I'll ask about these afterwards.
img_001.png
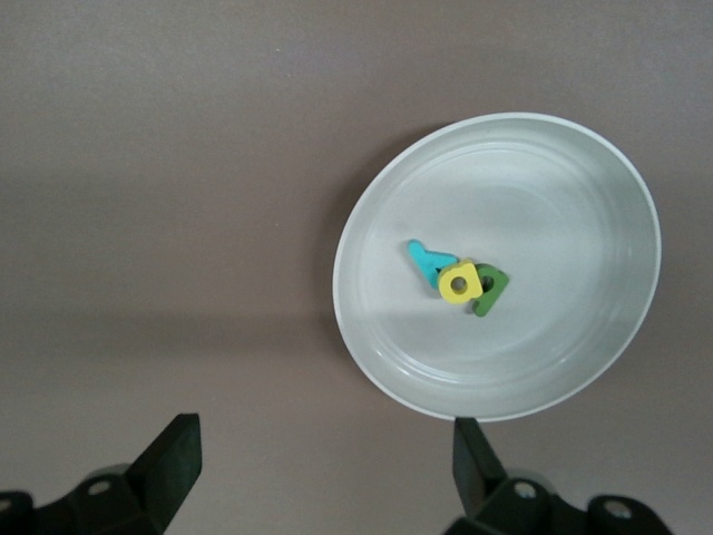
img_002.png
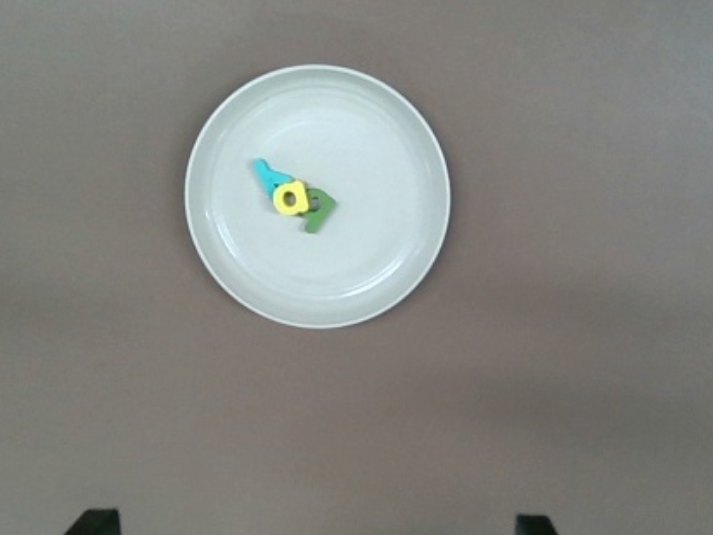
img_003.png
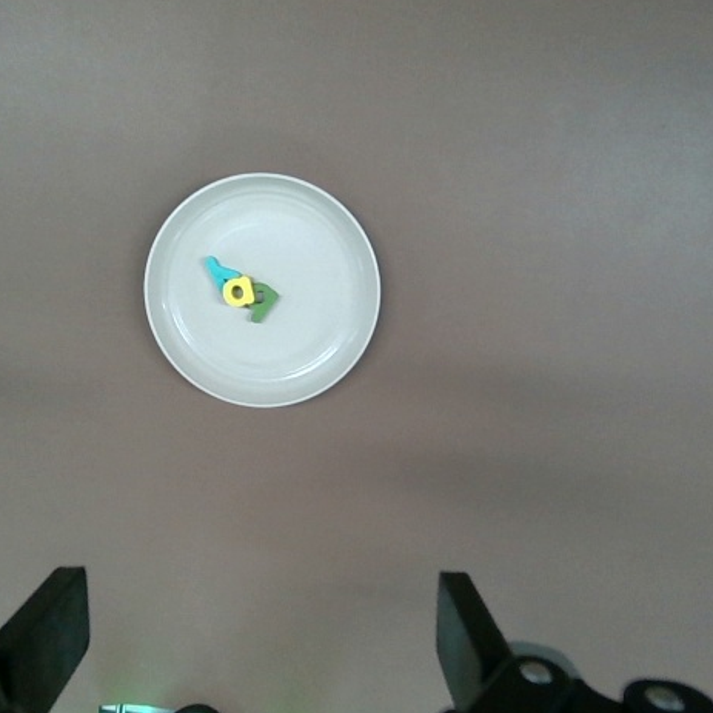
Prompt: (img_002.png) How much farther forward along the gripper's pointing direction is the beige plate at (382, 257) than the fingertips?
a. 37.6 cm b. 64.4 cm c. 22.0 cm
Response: a. 37.6 cm

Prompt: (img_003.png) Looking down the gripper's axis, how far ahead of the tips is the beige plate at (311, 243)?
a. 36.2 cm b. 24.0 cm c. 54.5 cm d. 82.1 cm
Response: a. 36.2 cm

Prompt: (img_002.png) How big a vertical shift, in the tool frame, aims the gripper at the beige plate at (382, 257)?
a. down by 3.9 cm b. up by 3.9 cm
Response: b. up by 3.9 cm

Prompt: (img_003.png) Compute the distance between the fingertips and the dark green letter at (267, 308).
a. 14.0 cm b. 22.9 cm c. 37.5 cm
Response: c. 37.5 cm

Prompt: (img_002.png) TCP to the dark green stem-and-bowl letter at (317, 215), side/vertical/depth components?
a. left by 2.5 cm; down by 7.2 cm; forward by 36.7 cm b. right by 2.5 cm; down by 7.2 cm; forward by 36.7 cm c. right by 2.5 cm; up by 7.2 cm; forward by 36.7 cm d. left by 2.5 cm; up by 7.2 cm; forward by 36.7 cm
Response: d. left by 2.5 cm; up by 7.2 cm; forward by 36.7 cm

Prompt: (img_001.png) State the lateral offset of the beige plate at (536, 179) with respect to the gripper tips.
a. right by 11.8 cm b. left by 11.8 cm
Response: a. right by 11.8 cm

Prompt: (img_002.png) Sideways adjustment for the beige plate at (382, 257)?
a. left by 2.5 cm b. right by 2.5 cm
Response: b. right by 2.5 cm

